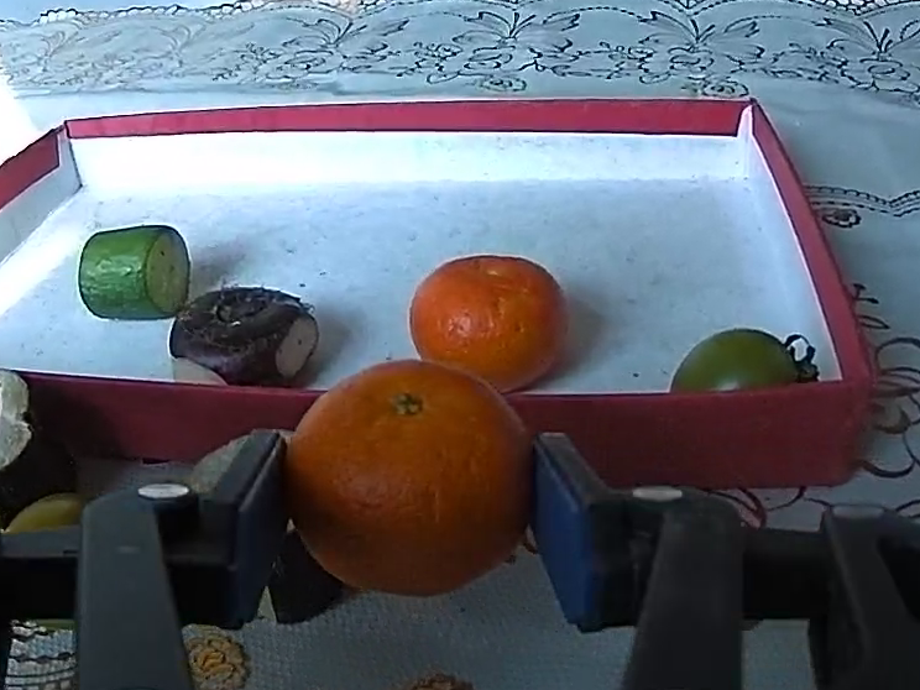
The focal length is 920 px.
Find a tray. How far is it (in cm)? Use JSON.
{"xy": [670, 217], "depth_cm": 34.0}
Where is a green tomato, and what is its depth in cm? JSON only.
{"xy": [732, 361], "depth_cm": 21.5}
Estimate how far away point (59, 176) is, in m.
0.406
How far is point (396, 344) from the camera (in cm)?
28.8
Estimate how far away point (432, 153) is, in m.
0.385
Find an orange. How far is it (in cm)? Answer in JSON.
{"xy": [409, 461], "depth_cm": 12.7}
